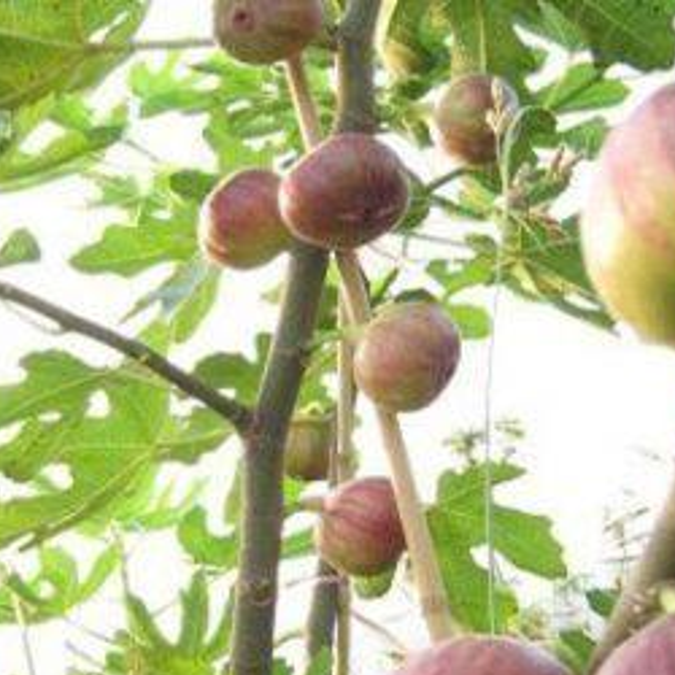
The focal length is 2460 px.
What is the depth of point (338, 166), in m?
0.696
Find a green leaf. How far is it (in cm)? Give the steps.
Pixel: (484, 535)
Edges: (471, 465), (503, 622)
Span in pixels = sqrt((503 - 471)**2 + (622 - 465)**2) = 160 px
True span ~ 5.5 cm
Distance = focal length * true span / span in pixels = 2460 * 5.5 / 160 = 84.6 cm
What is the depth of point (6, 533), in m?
0.853
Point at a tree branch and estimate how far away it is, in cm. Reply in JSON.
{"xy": [263, 589], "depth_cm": 76.5}
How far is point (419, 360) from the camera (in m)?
0.684
